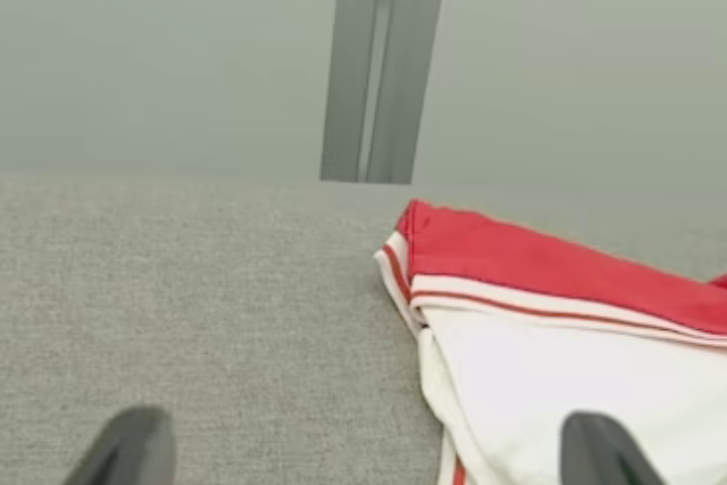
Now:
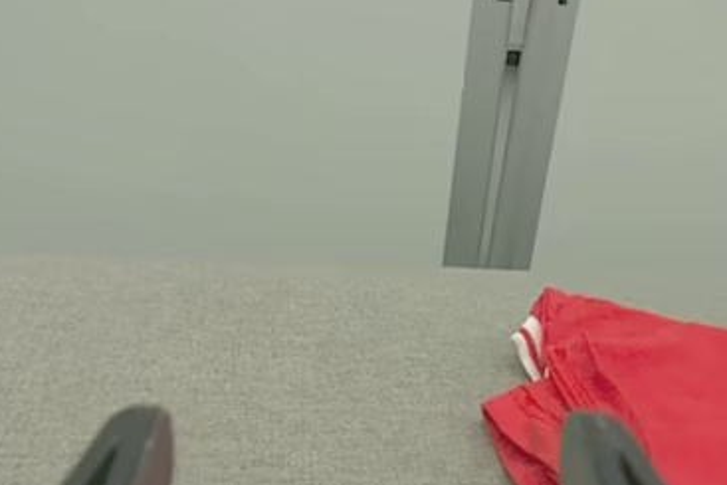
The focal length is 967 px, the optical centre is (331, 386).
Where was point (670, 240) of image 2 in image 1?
[552, 154]
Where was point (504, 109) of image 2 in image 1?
[380, 17]
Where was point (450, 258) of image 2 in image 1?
[327, 171]
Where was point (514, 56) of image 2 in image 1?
out of view
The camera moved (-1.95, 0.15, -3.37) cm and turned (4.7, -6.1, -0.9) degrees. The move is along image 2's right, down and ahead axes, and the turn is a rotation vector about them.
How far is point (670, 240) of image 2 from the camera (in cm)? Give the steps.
In image 1: (552, 154)
Lens distortion: small
Without the rotation = (552, 154) rotated by (-4.7, 6.1, 0.9) degrees = (662, 235)
Disparity in x = 662 - 670 = -8 px, too small to triangulate
Estimated depth ≈ 85.1 cm
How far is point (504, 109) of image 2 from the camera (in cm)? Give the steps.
In image 1: (380, 17)
Lens distortion: small
Without the rotation = (380, 17) rotated by (-4.7, 6.1, 0.9) degrees = (487, 103)
Disparity in x = 487 - 504 = -17 px
Pixels from centre = 487 - 331 = 156 px
Depth = (focal length * move right - pixels from centre * move ahead) / disparity = (967 * (-1.95) - 156 * (-3.37)) / (-17) = (-1885.65 - (-525.72)) / (-17) = -1359.93 / (-17) = 80.0 cm
